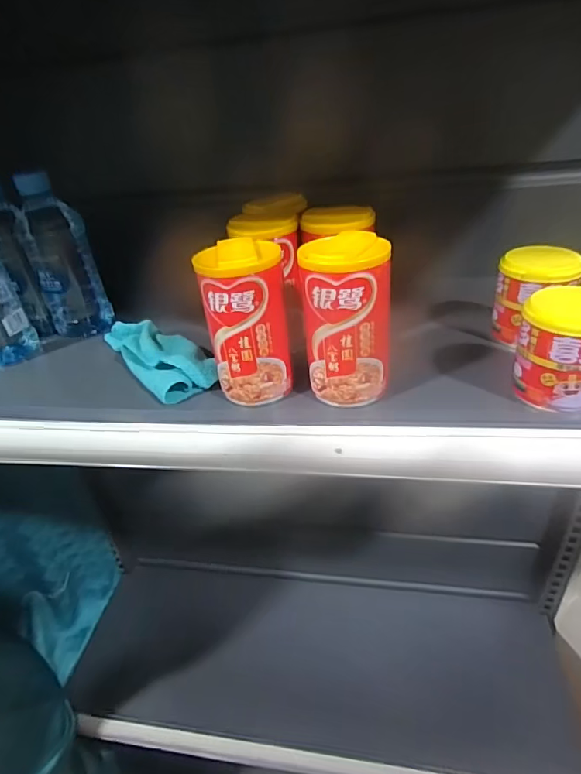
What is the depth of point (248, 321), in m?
0.34
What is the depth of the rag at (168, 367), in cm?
45.1
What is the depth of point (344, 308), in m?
0.32
